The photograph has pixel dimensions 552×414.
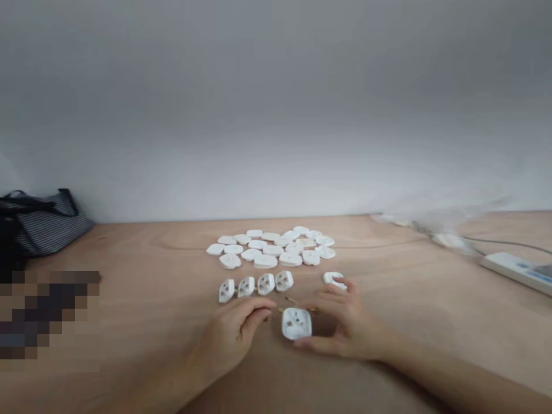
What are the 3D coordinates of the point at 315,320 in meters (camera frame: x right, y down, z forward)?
(0.059, 0.227, 0.281)

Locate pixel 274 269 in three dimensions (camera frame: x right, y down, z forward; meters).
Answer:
(-0.004, 0.176, 0.392)

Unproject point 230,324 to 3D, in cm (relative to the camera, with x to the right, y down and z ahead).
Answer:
(-5.3, 17.8, 20.8)

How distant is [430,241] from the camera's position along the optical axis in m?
0.51

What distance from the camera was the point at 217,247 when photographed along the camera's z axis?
18.62 inches

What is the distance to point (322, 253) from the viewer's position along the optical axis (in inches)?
17.54

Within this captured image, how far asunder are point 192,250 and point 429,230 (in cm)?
68.2

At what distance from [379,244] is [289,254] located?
0.24 metres

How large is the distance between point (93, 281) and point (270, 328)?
38.6 centimetres

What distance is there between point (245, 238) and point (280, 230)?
0.11 m

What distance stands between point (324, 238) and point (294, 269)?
0.17 meters

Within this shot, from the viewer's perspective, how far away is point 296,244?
482 millimetres

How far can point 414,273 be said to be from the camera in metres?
0.39

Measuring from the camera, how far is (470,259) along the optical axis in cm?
43.9

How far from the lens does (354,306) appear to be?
23.3 cm

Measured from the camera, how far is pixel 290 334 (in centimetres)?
23.9

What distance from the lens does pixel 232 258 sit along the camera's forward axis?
419 mm
